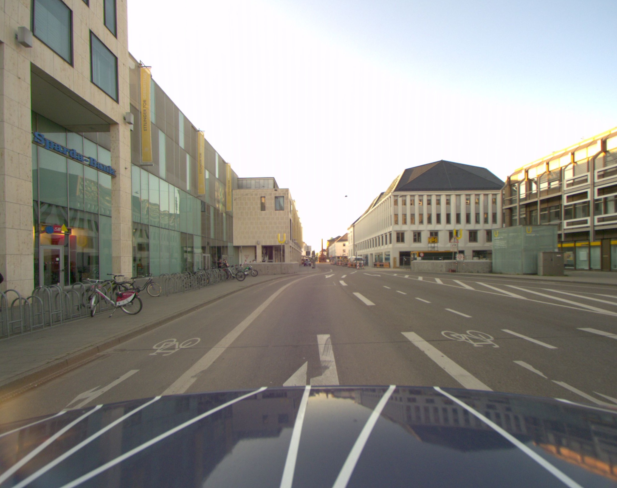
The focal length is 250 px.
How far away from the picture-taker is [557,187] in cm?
2767

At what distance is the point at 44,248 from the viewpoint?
12.9 meters

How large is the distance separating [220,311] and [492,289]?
39.2 ft

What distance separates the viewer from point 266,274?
85.8 feet

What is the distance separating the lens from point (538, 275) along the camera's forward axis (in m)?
19.5

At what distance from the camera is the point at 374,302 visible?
8.89 meters

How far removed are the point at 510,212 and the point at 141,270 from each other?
150 ft

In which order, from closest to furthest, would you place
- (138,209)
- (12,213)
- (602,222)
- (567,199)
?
(12,213), (138,209), (602,222), (567,199)

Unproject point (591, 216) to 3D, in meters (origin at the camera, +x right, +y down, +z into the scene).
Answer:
(26.22, -2.50, 23.39)

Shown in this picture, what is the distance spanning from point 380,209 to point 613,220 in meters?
32.0

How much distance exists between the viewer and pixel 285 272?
26.1 m

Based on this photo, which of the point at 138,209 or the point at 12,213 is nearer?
the point at 12,213

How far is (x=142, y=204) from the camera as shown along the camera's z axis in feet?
67.6

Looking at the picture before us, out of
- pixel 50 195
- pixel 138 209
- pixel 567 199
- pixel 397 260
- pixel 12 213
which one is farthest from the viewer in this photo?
pixel 397 260

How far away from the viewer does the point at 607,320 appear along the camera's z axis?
18.2 feet

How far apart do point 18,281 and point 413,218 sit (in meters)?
51.3

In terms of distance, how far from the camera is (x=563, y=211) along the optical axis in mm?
25886

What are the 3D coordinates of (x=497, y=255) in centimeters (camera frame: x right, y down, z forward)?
(1751, 109, 2316)

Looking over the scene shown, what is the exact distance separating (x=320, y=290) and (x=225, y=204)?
32.1 m

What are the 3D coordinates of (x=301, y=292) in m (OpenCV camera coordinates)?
(-0.33, 2.40, 12.12)

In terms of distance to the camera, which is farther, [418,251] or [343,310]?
[418,251]

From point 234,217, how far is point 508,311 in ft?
138

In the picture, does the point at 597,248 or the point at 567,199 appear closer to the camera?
the point at 597,248
